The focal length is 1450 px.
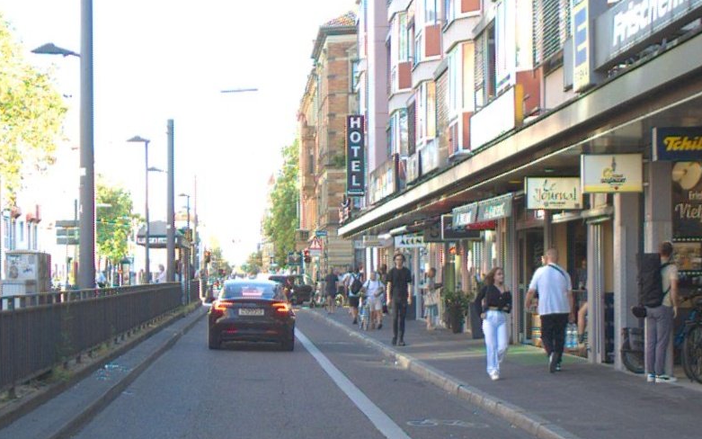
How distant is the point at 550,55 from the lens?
26.6 metres

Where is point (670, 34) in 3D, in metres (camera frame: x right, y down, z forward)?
(3.21, -1.77, 14.93)

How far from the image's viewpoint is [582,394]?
63.3 feet

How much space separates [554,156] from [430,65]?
63.4ft

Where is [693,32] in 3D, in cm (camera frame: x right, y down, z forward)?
(334, -174, 1454)

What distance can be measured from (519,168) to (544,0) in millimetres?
3457

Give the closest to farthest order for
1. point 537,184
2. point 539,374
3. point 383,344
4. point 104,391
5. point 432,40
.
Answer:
1. point 104,391
2. point 539,374
3. point 537,184
4. point 383,344
5. point 432,40

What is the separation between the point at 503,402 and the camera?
18605mm

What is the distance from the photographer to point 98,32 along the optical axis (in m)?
23.4

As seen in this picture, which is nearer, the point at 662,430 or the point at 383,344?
the point at 662,430

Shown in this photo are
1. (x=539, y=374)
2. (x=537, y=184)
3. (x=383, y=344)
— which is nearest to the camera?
(x=539, y=374)

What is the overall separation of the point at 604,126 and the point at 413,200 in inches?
765

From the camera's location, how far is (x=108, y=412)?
1641cm

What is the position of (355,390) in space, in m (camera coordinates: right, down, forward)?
(0.06, 2.49, 22.12)

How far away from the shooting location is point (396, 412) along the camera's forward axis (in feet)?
60.4

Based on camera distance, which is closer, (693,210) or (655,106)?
(655,106)

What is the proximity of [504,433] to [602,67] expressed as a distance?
14.4 ft

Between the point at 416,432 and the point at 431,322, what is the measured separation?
76.9ft

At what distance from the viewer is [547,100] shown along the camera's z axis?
86.9 feet

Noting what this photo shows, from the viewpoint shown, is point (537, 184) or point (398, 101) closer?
point (537, 184)

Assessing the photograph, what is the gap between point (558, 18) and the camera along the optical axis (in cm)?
2457

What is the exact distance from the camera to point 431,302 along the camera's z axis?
128 feet

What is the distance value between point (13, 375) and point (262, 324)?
52.0 ft
